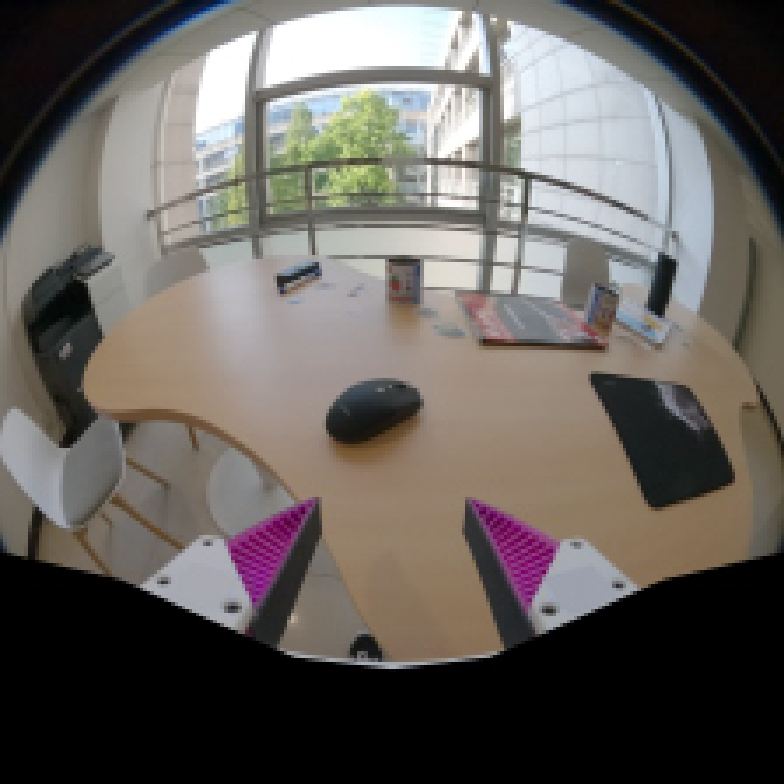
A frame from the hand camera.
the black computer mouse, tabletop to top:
34 millimetres.
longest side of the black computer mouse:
98 millimetres.
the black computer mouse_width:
60 millimetres.
